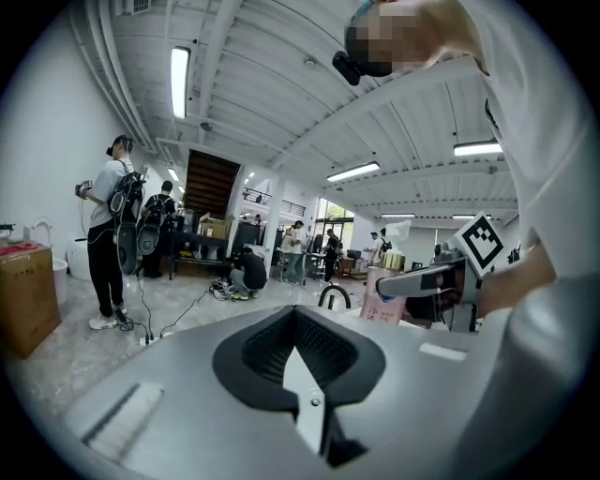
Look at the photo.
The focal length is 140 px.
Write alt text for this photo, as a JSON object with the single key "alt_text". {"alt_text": "Fisheye view from a gripper in a white workshop, with a person in a white top leaning in on the right and people wearing backpacks standing on the left."}
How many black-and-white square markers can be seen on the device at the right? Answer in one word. One
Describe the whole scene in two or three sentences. This is a wide, fisheye view of a bright indoor workspace with a white ribbed ceiling and long lights. Several people stand or crouch around the room, some wearing backpacks, with boxes and cables on and around the floor. In the foreground are a grey surface with a black gripper part, and a person in a white top leaning in on the right beside a device with a black-and-white square marker.
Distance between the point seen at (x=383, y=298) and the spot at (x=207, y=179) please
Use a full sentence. In the real scene, the point seen at (x=383, y=298) and the spot at (x=207, y=179) are separated by 4.66 m, point to point.
